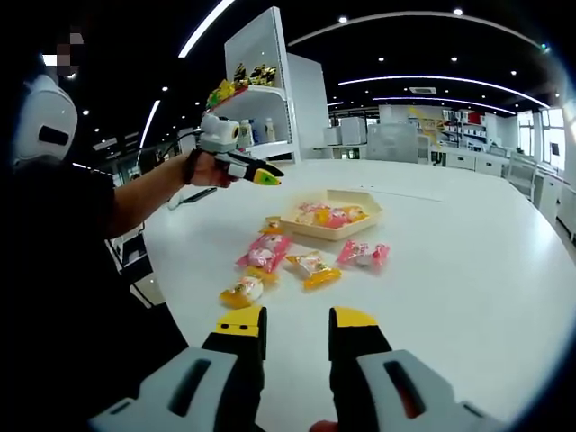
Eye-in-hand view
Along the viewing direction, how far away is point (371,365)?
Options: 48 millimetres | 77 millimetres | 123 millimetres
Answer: 48 millimetres
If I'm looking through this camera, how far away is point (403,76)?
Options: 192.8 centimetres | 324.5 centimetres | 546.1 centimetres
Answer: 324.5 centimetres
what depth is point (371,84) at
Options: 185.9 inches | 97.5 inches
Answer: 185.9 inches
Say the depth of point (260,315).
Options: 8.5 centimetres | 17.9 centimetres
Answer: 8.5 centimetres
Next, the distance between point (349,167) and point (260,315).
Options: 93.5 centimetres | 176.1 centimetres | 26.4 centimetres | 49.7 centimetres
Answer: 93.5 centimetres
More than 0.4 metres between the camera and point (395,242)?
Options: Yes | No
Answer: No
